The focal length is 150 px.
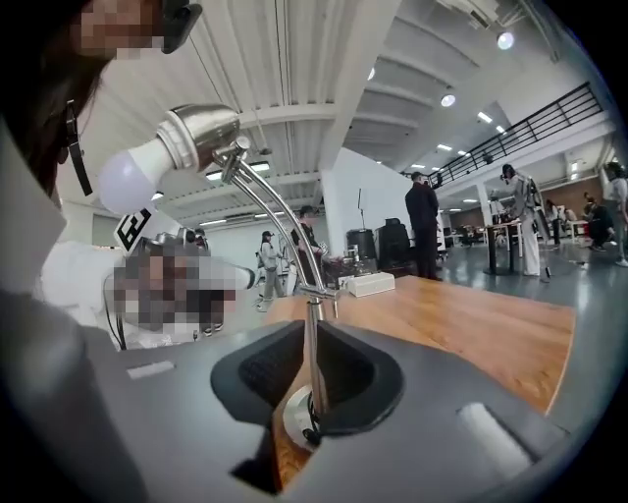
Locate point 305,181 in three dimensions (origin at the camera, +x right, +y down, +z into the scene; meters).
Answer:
(-0.129, -1.640, 3.514)

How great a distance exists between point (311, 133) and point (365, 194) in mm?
1527

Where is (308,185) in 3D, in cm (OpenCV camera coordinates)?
(-6.6, -181.2, 415.3)

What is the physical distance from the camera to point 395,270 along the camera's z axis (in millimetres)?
2872

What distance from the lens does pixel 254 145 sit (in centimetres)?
218.4

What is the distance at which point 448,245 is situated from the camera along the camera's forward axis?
4685 mm

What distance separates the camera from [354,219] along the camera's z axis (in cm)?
341.0

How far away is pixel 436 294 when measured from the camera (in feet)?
1.961

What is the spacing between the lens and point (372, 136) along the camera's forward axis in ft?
17.929

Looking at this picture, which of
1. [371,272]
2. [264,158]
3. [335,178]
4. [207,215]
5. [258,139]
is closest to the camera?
[371,272]

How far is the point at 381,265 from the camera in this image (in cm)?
332.1

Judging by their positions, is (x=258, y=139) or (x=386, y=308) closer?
(x=386, y=308)

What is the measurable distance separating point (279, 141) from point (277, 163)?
671 mm

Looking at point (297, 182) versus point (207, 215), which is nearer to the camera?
point (297, 182)

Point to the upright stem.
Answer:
[314, 346]

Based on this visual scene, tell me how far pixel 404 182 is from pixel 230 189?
488.1 centimetres

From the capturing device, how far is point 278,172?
3.250 metres

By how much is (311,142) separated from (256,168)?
1084mm
